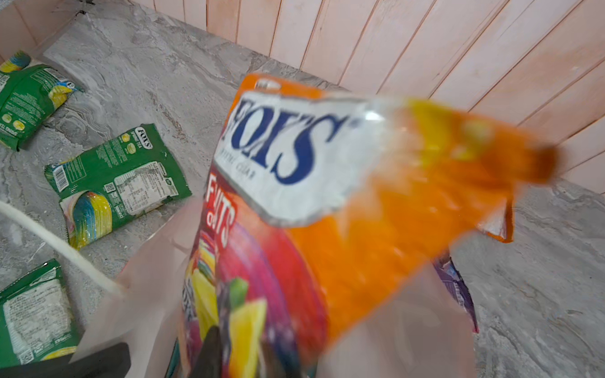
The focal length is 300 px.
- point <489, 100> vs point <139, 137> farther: point <489, 100>
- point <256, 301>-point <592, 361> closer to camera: point <256, 301>
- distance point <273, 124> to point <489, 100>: 55.6 centimeters
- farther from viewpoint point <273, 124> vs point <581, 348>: point <581, 348>
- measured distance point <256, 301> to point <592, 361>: 58.8 centimeters
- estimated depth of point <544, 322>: 49.5 centimeters
